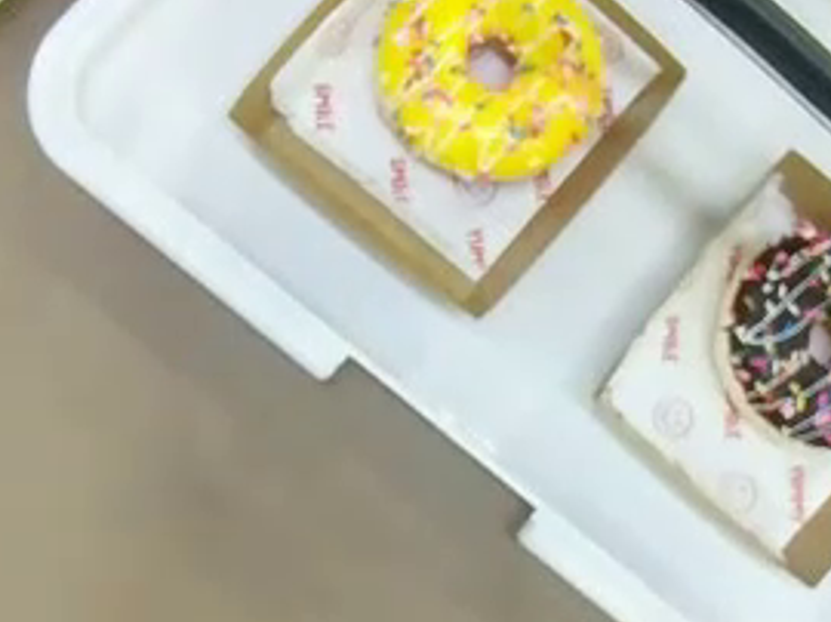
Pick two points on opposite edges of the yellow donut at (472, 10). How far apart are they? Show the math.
Physical size ~ 9.0 cm
Edge pixels: (379, 80), (600, 64)
Size in pixels = sqrt((600 - 379)**2 + (80 - 64)**2) = 222 px
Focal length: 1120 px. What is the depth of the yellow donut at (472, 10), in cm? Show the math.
Distance from the camera = focal length * physical size / size in pixels = 1120 * 9.0 / 222 = 45.4 cm
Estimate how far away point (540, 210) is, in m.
0.45
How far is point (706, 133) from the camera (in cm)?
47.4
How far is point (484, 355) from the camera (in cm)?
45.7
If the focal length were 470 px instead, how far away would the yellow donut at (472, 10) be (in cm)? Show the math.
Distance from the camera = focal length * physical size / size in pixels = 470 * 9.0 / 222 = 19.1 cm
